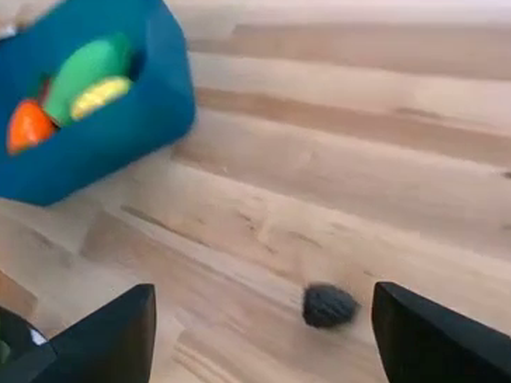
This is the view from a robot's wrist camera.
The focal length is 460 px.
- How far from the camera would you say the small dark berry at (x=329, y=307) is in centimetres?
= 21.8
- Width of the small dark berry at (x=329, y=307) please. (Unit: centimetres)
= 2.8
